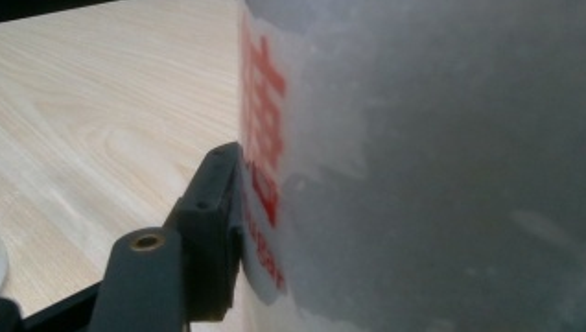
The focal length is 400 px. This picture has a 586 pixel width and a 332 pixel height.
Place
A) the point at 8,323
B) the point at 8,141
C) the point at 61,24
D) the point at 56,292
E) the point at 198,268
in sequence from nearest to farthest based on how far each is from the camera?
the point at 8,323, the point at 198,268, the point at 56,292, the point at 8,141, the point at 61,24

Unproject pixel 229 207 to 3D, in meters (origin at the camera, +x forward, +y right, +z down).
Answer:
(0.082, -0.013, 0.008)

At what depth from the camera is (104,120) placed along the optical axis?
285 millimetres

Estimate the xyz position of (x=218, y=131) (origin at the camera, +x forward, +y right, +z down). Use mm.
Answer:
(269, -50, -23)

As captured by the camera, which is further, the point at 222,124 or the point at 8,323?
the point at 222,124

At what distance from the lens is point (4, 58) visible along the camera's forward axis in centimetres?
39.6

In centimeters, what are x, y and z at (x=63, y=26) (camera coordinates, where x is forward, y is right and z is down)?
(48.8, -28.7, -17.4)

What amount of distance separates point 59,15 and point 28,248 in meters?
0.468

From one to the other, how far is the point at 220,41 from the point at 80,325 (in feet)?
1.318

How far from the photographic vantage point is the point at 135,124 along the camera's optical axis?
11.05 inches

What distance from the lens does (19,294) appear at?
0.163 m

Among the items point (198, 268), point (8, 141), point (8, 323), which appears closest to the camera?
point (8, 323)

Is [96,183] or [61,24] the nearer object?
[96,183]

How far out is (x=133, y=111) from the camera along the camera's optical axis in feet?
0.975

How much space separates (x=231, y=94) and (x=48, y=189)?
0.484 feet

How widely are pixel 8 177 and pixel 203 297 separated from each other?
0.217 metres

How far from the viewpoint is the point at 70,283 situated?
16.7cm

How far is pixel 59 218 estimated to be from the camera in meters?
0.200

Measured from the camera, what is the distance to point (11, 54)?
0.406 meters

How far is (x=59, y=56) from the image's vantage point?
40.1cm

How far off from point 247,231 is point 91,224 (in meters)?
0.148

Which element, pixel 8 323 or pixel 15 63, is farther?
pixel 15 63
